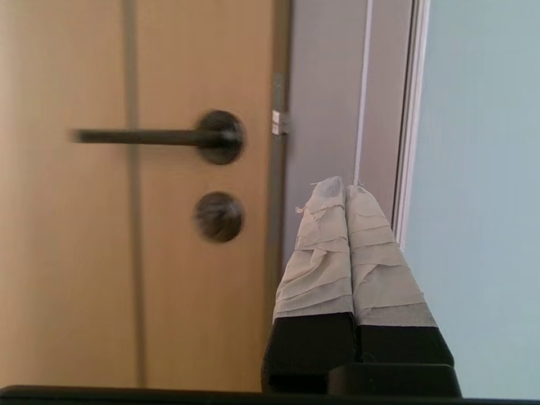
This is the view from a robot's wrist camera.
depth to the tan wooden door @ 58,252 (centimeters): 44.7
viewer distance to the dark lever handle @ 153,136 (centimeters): 38.7
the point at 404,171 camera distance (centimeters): 42.7
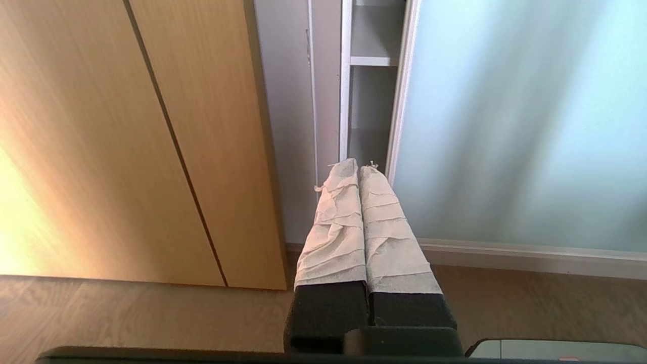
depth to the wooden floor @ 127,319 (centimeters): 80.6
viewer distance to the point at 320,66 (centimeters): 54.9
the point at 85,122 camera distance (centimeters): 47.2
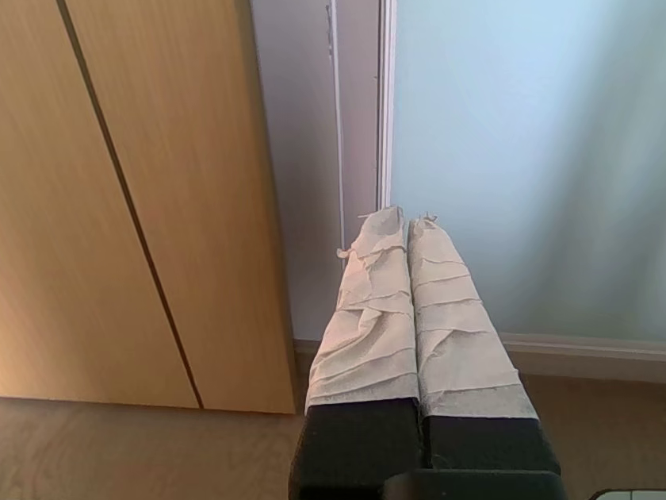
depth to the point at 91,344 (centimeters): 67.7
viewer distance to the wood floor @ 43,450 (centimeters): 83.5
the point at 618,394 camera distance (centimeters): 85.0
